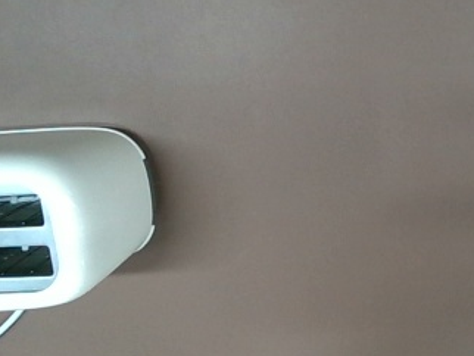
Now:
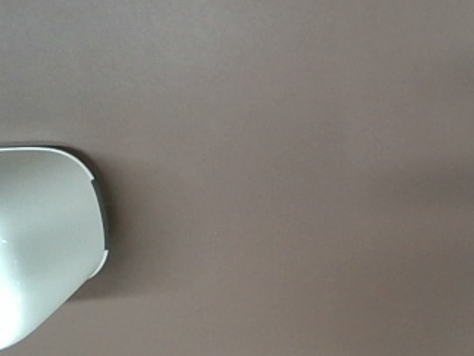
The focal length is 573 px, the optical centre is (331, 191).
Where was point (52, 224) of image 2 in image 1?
[111, 193]
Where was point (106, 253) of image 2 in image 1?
[153, 228]
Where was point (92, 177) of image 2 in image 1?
[144, 156]
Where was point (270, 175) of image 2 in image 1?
[307, 160]
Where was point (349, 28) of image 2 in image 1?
[384, 24]
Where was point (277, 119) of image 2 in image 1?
[315, 107]
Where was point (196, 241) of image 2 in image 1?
[236, 220]
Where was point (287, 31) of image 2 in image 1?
[328, 26]
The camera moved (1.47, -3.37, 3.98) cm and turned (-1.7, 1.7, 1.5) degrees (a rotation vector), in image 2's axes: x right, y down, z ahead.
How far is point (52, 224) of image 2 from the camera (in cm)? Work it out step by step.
Match in image 1: (111, 193)
Lens distortion: small
With the camera's turn undone = (111, 193) rotated by (1.7, -1.7, -1.5) degrees = (91, 182)
Disparity in y = 182 - 224 = -42 px
Pixels from centre = 182 - 191 = -9 px
Depth = (focal length · move down - pixels from centre · move ahead) / disparity = (573 · (-3.37) - (-9) · 3.98) / (-42) = (-1931.01 - (-35.82)) / (-42) = -1895.19 / (-42) = 45.1 cm
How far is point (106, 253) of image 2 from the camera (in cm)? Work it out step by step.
Match in image 1: (153, 228)
Lens distortion: small
With the camera's turn undone = (153, 228) rotated by (1.7, -1.7, -1.5) degrees = (135, 216)
Disparity in y = 216 - 253 = -37 px
Pixels from centre = 216 - 191 = 25 px
Depth = (focal length · move down - pixels from centre · move ahead) / disparity = (573 · (-3.37) - 25 · 3.98) / (-37) = (-1931.01 - 99.5) / (-37) = -2030.51 / (-37) = 54.9 cm
